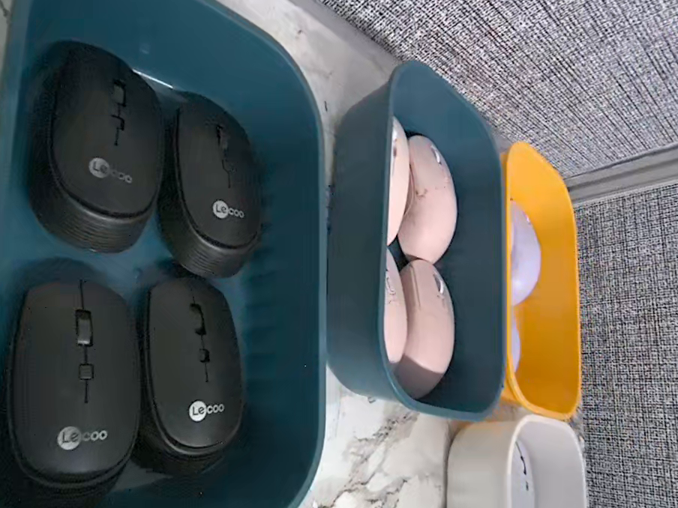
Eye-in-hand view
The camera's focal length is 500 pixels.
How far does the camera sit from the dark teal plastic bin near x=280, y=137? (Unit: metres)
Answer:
Estimated at 0.322 m.
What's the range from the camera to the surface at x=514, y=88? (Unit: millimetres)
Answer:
The surface at x=514, y=88 sits about 585 mm away.
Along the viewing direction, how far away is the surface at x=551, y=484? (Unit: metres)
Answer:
Looks like 0.501 m.
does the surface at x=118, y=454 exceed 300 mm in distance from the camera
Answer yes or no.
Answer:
no
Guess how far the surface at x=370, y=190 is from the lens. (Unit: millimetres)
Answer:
Close to 343 mm.
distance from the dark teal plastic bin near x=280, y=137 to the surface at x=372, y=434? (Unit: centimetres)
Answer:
That's roughly 21.7 cm.
